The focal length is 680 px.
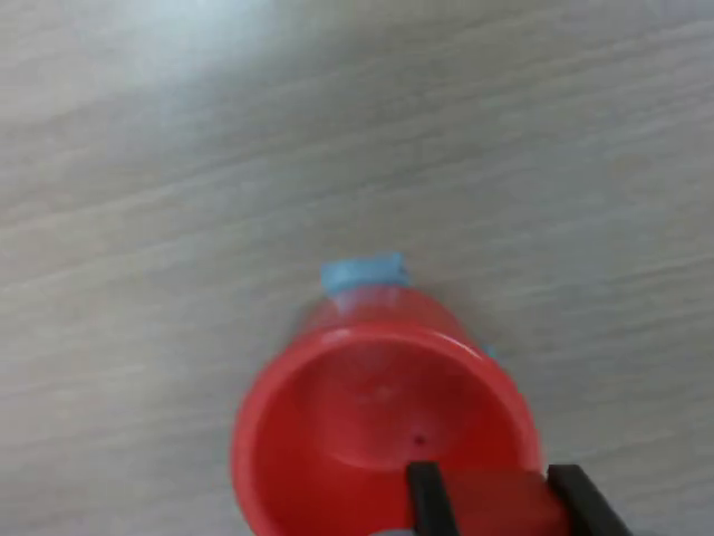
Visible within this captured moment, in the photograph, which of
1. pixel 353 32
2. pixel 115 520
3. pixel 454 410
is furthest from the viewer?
pixel 115 520

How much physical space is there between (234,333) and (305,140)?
0.274ft

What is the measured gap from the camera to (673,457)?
0.288 meters

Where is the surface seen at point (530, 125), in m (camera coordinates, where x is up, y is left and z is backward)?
(0.054, -0.065, -0.257)

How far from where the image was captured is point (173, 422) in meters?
0.289

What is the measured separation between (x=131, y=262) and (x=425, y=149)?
12.5 centimetres

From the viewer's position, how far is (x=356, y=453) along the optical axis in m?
0.277

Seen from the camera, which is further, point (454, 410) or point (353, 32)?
point (454, 410)

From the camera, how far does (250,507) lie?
21.5 centimetres

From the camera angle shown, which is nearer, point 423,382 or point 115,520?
point 423,382

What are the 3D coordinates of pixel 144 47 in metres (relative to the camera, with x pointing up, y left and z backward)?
(0.082, 0.078, -0.253)

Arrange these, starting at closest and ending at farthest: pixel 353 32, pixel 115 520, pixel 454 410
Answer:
pixel 353 32
pixel 454 410
pixel 115 520

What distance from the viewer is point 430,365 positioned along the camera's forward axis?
26.8 centimetres

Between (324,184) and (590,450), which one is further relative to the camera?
(590,450)

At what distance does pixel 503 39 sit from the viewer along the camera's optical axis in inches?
9.85

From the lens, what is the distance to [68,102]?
0.259 meters

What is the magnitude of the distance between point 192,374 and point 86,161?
94 mm

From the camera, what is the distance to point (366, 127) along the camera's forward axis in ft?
0.849

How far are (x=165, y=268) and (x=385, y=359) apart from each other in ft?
0.311

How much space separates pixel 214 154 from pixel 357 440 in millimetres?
127

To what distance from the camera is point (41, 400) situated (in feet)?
0.944

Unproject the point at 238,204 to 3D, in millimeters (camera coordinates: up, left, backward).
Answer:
(25, 46, -267)

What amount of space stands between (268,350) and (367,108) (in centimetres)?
10.5
